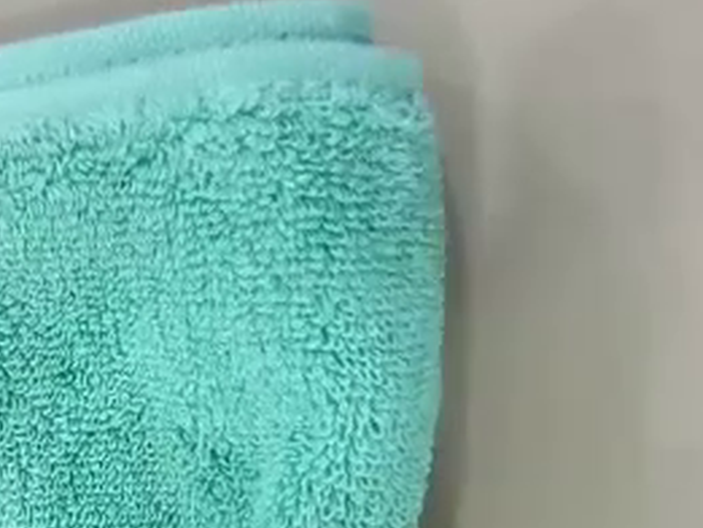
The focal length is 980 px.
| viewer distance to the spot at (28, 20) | 16.5 centimetres. |
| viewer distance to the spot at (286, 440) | 12.3 centimetres. |
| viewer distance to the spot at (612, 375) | 15.3 centimetres. |
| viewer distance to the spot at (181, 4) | 16.1 centimetres. |
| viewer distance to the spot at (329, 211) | 12.3 centimetres. |
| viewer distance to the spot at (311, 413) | 12.2 centimetres. |
